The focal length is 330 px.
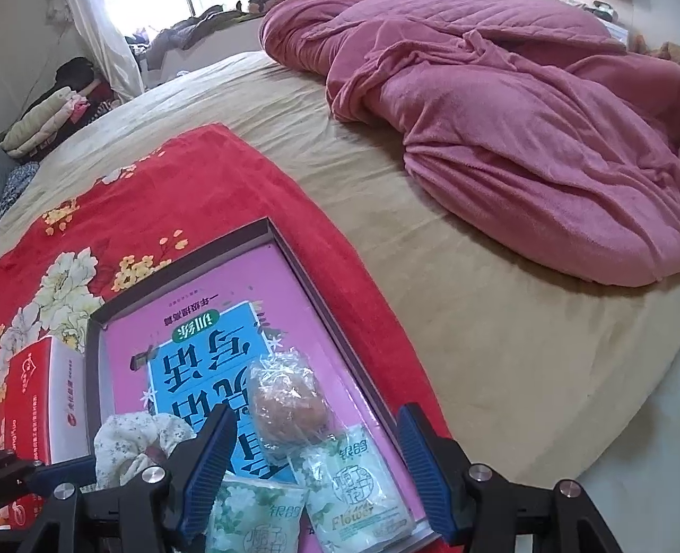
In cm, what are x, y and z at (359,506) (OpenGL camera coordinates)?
(1.3, -12.9, -15.1)

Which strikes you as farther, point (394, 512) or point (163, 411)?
point (163, 411)

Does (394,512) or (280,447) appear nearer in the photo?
(394,512)

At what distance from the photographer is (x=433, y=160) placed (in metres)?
0.322

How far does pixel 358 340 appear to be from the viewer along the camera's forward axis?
0.239m

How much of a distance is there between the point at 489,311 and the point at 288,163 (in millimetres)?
347

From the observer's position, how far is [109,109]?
1.402 metres

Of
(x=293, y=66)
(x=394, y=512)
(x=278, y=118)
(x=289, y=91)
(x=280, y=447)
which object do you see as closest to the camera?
(x=394, y=512)

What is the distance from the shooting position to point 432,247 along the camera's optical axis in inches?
12.11

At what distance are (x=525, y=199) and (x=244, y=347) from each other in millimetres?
277

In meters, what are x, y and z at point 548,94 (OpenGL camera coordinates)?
(0.228, 0.209, -0.261)

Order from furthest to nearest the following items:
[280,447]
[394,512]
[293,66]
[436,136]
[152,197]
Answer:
[293,66] > [152,197] > [436,136] > [280,447] > [394,512]

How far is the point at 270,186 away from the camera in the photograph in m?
0.407

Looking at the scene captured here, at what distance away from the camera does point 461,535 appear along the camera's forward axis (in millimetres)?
55

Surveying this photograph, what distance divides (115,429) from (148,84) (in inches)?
109.77

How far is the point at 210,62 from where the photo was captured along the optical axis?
7.034 feet

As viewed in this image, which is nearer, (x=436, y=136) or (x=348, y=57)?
(x=436, y=136)

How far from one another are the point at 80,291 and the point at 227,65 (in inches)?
51.72

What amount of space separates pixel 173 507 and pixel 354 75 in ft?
1.656

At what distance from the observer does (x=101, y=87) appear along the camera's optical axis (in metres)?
1.515

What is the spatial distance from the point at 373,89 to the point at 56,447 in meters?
0.518

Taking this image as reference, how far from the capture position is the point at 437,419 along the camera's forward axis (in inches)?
7.82

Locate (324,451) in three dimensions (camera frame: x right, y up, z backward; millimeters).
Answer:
(-8, -104, -175)
